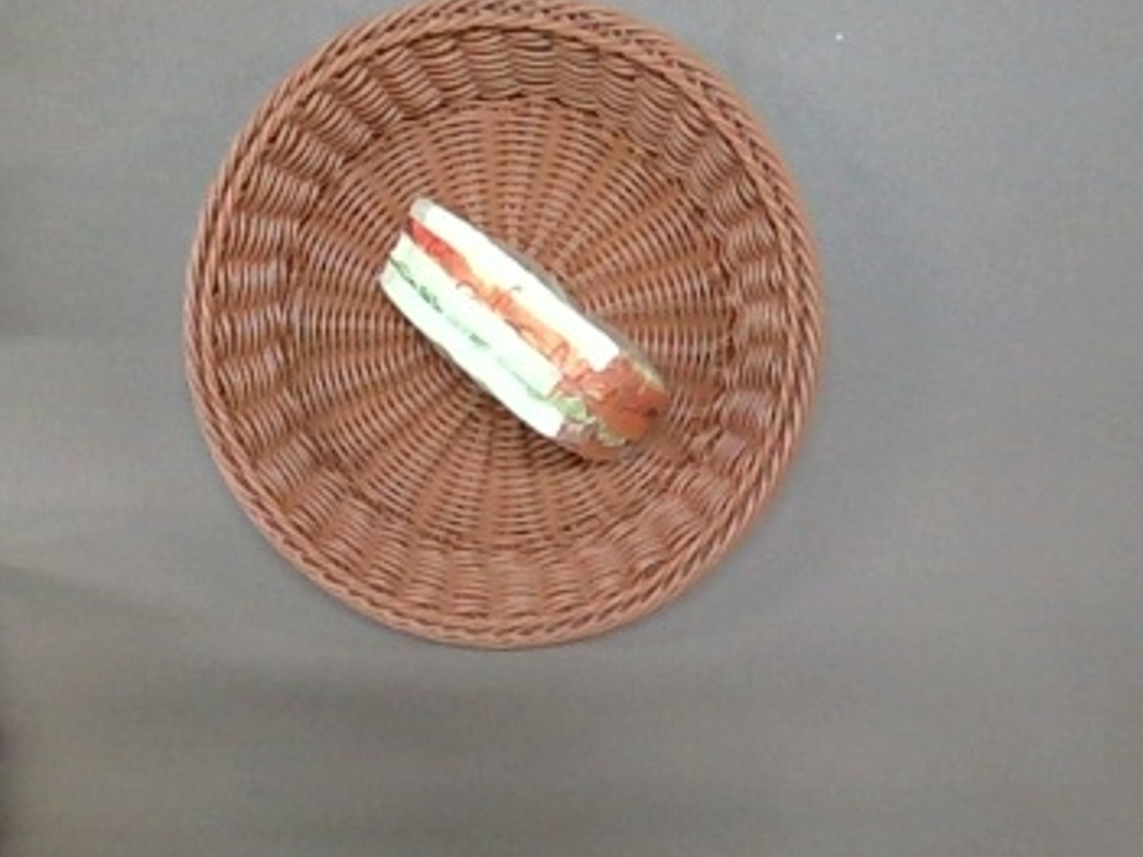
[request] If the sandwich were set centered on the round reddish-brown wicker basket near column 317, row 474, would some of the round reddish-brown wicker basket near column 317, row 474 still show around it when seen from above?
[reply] yes
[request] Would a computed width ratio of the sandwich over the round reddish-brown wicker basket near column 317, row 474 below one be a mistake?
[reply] no
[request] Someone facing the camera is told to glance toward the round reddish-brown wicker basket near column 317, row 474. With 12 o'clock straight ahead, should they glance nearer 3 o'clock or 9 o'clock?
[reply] 3 o'clock
